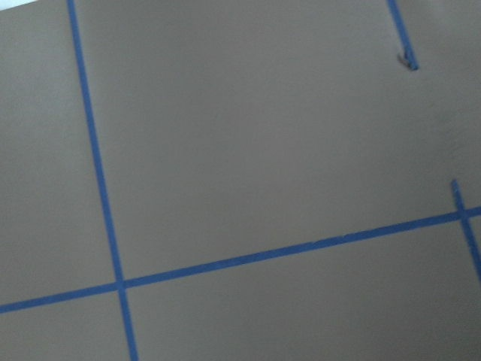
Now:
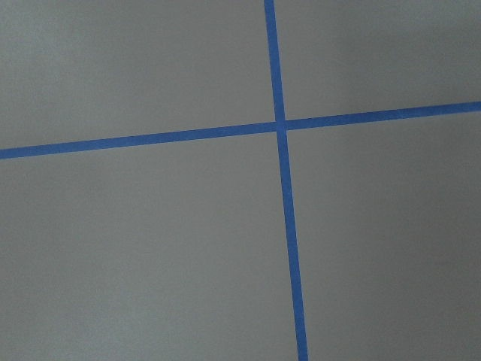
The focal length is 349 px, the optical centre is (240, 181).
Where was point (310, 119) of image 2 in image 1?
[143, 277]
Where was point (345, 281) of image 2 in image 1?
out of view
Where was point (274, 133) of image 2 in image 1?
[116, 291]
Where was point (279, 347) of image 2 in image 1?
out of view
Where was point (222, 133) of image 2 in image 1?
[74, 295]
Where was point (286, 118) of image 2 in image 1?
[125, 278]
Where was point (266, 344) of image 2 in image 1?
out of view
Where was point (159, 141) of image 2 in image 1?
[24, 307]
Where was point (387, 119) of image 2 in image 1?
[207, 270]
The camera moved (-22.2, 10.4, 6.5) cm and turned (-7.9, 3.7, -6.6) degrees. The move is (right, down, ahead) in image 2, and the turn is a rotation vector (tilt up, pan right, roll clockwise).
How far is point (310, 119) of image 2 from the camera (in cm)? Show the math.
In image 1: (143, 277)
Lens distortion: small
With the camera's turn undone = (143, 277) rotated by (7.9, -3.7, 6.6) degrees = (113, 215)
Disparity in x = 113 − 310 = -197 px
Pixels from centre = 113 − 240 = -127 px
Depth = (focal length × move right − pixels from centre × move ahead) / disparity = (349 × (-22.2) − (-127) × 6.5) / (-197) = (-7747.8 − (-825.5)) / (-197) = -6922.3 / (-197) = 35.1 cm
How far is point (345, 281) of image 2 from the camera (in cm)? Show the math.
In image 1: out of view, so can't triangulate
Depth by eye ≈ 35.8 cm
